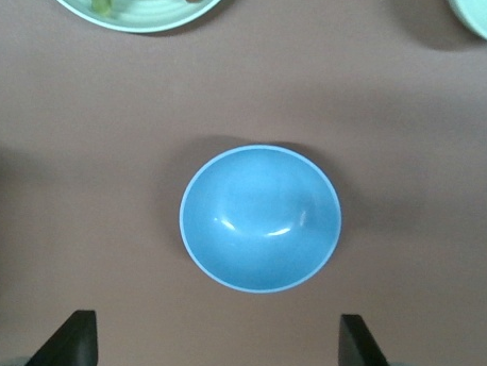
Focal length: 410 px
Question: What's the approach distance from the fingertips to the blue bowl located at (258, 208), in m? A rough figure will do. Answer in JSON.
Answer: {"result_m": 0.23}

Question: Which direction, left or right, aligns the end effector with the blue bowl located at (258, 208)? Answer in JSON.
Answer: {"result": "right"}

